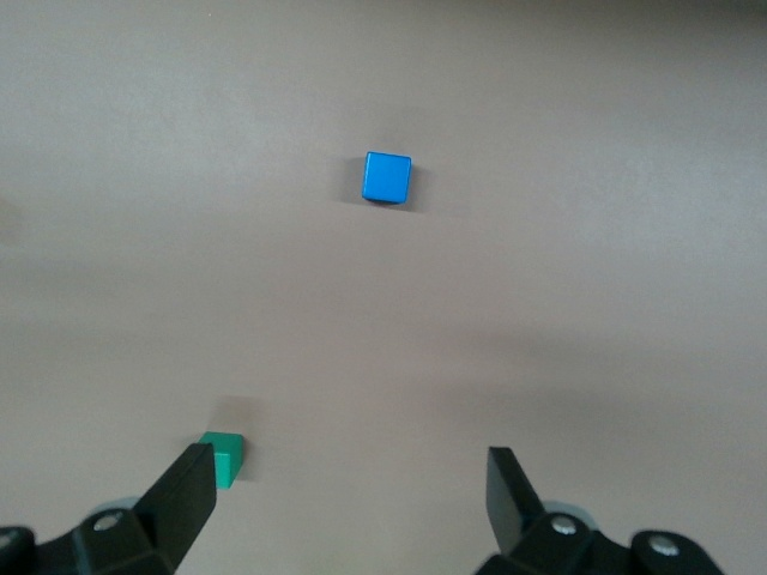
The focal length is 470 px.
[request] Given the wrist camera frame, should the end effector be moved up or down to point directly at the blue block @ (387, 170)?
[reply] Up
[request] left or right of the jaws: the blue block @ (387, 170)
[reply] Right
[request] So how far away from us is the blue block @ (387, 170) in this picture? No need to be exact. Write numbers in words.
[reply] Fifty centimetres
